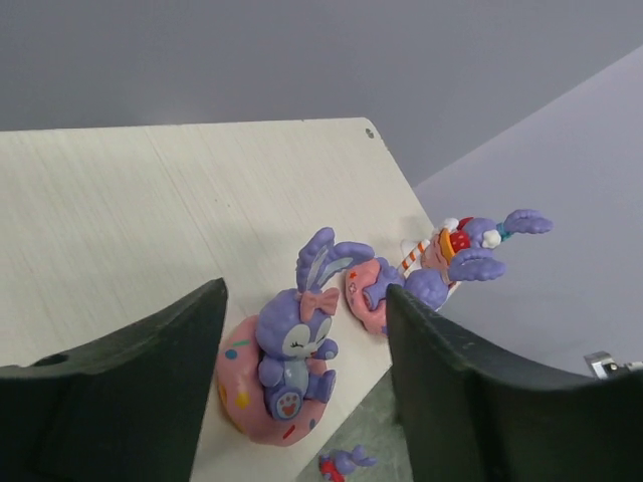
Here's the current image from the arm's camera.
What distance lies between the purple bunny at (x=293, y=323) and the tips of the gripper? About 2.5 cm.
